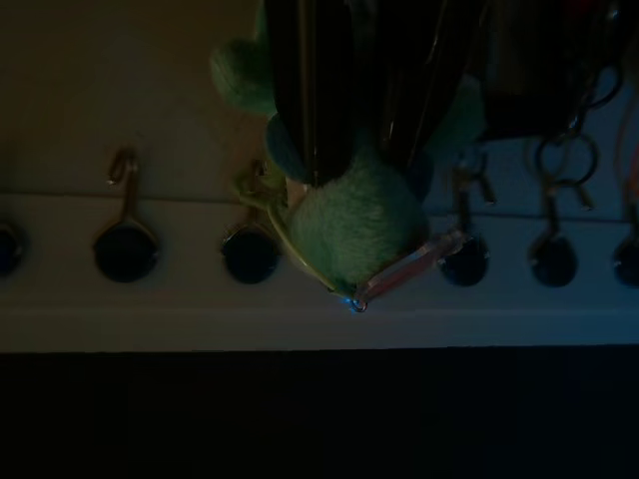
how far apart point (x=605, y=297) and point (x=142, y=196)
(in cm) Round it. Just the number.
17
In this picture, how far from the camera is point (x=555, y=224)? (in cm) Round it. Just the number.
15
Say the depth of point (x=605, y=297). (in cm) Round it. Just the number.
15
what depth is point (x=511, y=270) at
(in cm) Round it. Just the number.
15
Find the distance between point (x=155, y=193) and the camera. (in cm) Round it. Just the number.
14
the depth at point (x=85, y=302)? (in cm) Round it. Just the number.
13
